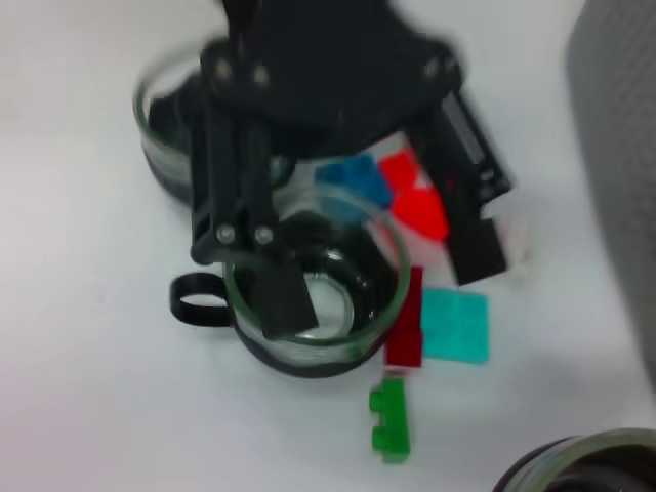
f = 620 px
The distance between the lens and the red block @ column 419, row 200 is 31.9 centimeters.
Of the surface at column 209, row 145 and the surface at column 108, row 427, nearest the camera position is the surface at column 209, row 145.
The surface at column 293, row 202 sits 28.0 centimeters from the camera.
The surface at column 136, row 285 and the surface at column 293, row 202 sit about 8.6 centimeters from each other.
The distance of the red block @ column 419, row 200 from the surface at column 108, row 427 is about 18.0 centimeters.
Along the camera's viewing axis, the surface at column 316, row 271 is 30.0 centimeters out.
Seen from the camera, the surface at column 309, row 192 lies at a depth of 27.9 centimeters.
